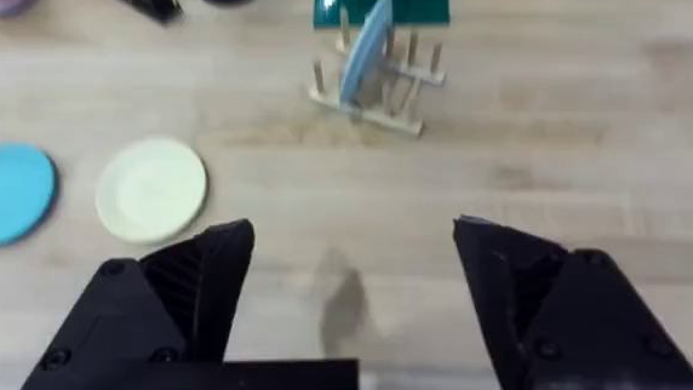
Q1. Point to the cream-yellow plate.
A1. (153, 188)

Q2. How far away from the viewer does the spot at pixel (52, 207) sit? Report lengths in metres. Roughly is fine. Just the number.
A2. 0.47

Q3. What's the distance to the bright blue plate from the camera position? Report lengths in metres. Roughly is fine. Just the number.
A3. 0.47

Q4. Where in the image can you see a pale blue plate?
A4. (366, 49)

